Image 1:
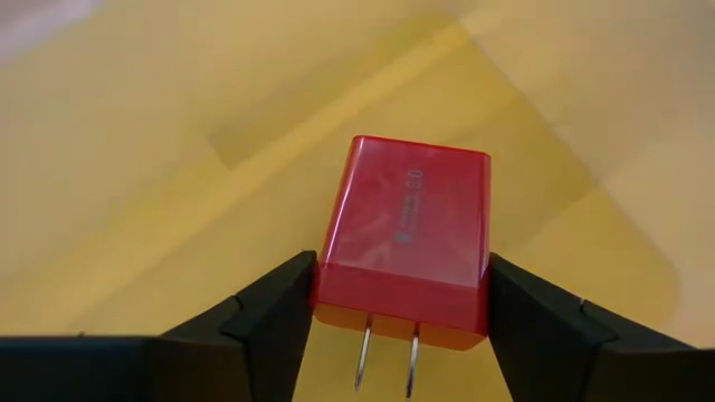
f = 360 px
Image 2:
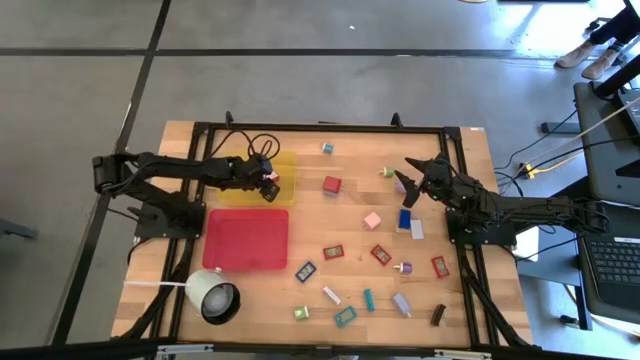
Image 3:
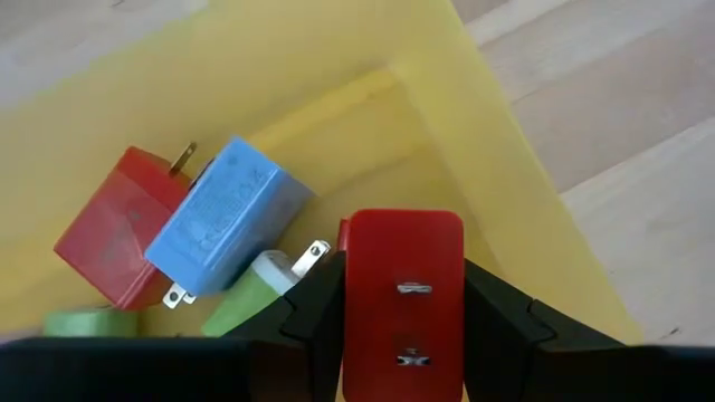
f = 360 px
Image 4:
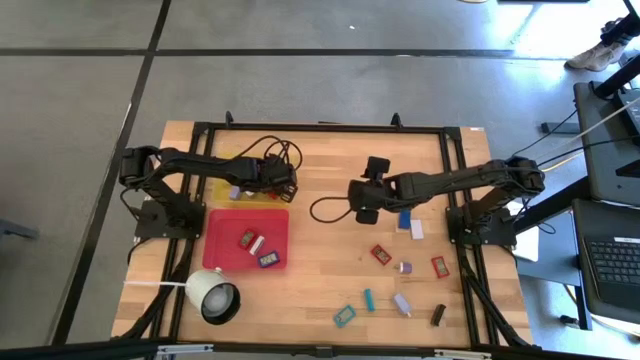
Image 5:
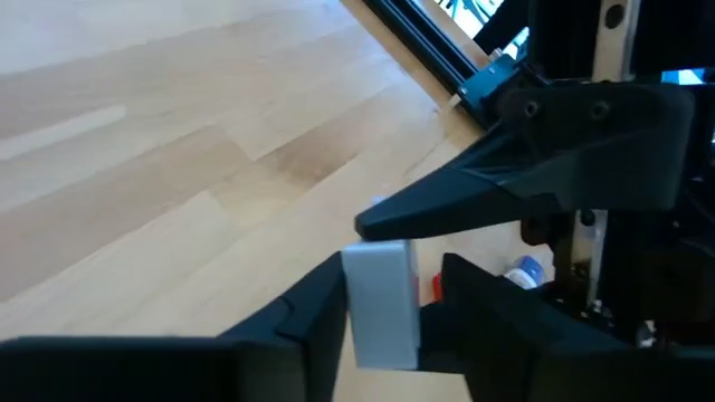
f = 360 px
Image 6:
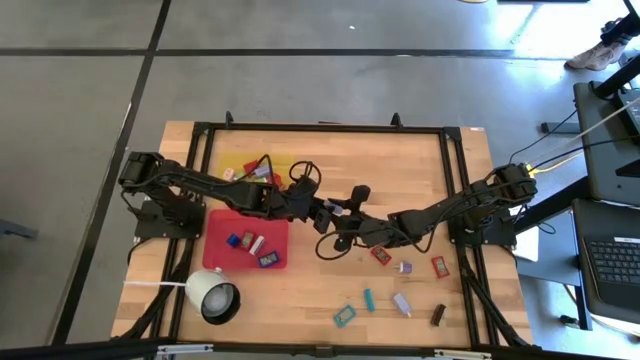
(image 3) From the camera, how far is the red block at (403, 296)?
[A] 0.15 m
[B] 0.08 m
B
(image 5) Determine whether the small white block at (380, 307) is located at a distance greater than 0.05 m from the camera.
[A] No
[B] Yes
B
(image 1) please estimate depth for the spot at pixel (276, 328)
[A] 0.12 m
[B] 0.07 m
B
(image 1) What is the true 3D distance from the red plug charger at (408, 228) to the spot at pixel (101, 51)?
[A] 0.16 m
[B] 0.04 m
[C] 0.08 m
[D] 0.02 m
A
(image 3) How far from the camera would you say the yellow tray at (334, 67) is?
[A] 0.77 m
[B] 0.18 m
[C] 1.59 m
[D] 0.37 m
B
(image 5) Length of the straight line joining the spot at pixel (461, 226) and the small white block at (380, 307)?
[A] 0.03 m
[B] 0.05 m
A
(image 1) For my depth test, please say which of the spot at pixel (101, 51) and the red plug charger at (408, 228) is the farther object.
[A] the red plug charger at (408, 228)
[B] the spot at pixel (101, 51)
B
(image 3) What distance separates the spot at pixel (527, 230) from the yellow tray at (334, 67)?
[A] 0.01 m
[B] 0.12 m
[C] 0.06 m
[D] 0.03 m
B
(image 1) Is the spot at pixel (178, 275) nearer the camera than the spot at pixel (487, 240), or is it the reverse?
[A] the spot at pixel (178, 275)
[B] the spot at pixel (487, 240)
B
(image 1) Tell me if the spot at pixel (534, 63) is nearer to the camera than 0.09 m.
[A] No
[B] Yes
A
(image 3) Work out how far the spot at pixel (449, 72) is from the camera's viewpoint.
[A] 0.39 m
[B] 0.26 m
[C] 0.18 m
C
